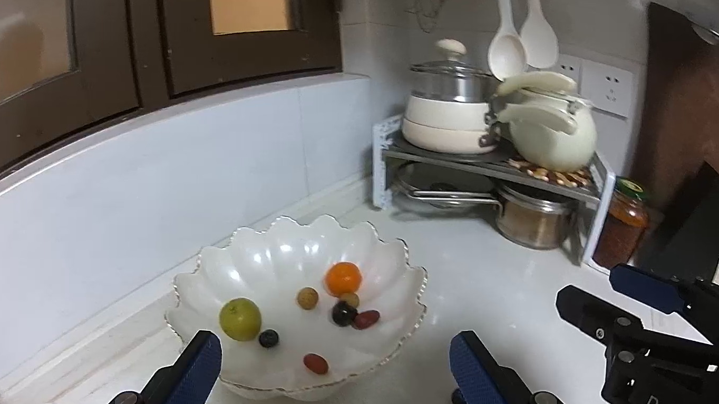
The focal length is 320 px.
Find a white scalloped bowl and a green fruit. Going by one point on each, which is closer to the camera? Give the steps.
White scalloped bowl: pixel (264, 267), depth ≈ 44.2 cm
Green fruit: pixel (240, 319), depth ≈ 33.1 cm
Comparison: 33.1 < 44.2
Answer: green fruit
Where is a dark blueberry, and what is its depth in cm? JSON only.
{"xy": [270, 338], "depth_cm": 33.7}
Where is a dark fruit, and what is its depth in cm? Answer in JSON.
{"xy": [343, 315], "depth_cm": 35.5}
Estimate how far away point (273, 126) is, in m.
0.438
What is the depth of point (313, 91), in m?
0.467
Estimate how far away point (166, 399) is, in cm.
6.8
